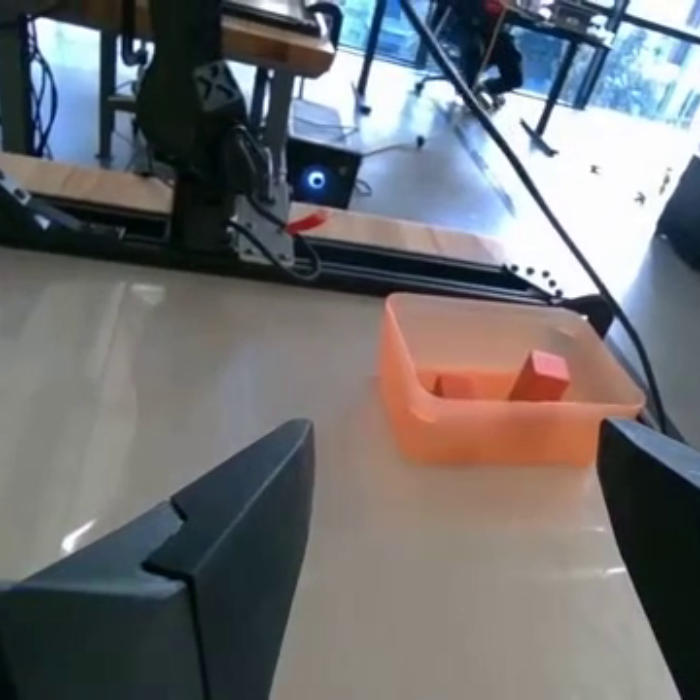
> Relative to where the hand is now, is the red block at 543,380 left or right? Tell me briefly.
Right for the red block at 543,380.
> how far forward along the approach axis is the red block at 543,380 relative to the finger tips
Tell me briefly.
Something like 33.6 cm.
